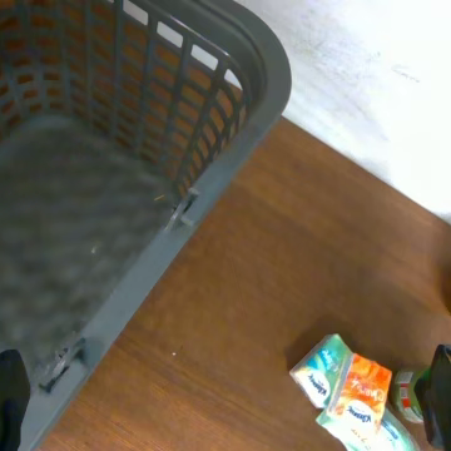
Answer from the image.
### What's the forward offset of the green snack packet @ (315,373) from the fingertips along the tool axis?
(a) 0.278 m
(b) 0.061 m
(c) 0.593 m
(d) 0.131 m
a

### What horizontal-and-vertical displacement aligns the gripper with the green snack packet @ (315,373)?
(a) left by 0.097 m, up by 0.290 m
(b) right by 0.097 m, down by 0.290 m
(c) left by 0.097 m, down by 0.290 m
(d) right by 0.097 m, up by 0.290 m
b

